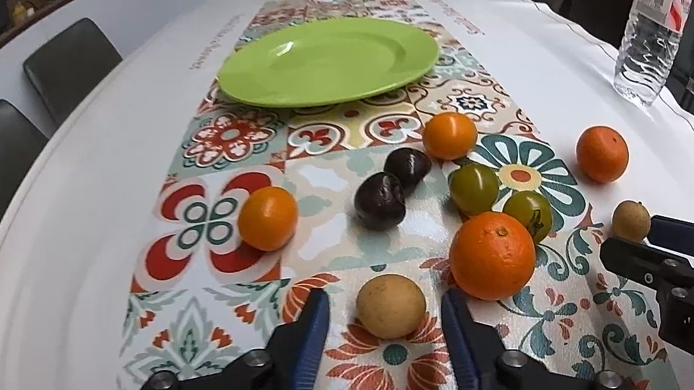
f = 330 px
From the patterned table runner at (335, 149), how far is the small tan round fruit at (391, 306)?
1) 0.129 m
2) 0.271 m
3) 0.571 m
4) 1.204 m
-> 1) 0.129 m
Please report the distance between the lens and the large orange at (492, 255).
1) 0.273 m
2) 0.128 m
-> 2) 0.128 m
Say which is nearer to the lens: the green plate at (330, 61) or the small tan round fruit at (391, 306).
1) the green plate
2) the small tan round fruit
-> 2) the small tan round fruit
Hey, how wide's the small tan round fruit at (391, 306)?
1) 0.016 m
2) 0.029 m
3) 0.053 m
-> 2) 0.029 m
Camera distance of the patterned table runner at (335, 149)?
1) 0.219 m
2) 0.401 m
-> 1) 0.219 m
